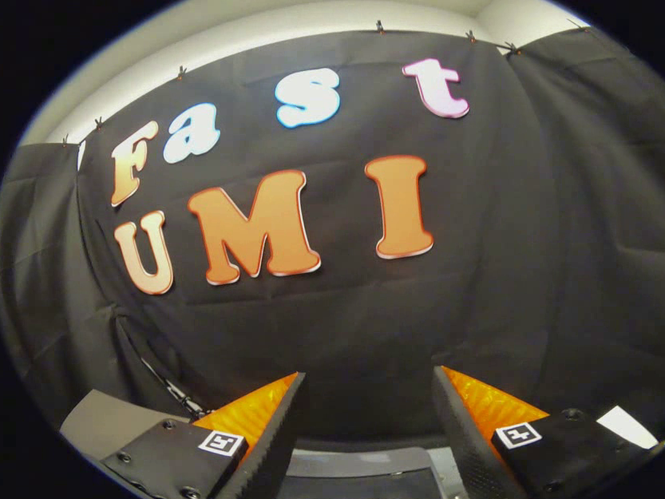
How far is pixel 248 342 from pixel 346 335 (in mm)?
341

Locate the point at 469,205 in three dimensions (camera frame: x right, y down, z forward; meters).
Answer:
(0.385, -0.154, 0.669)

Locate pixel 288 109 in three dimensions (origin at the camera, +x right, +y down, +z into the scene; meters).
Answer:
(-0.145, -0.478, 0.669)

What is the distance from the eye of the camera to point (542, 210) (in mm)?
635

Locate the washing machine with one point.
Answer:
(368, 486)

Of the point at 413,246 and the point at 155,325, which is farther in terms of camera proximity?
the point at 155,325

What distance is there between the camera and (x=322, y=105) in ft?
2.163

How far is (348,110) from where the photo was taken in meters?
0.657

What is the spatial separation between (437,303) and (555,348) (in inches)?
21.96

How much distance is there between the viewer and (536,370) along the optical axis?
26.67 inches

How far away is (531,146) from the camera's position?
2.002 ft

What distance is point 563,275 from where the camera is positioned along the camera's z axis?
2.047 feet

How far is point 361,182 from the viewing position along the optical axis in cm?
68.8

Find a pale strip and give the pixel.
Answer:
(628, 425)

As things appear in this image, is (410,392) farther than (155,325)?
No

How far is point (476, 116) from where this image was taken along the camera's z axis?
2.049 ft

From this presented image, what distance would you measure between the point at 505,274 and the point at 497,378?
1.569 ft

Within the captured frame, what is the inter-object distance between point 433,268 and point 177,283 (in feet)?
2.776
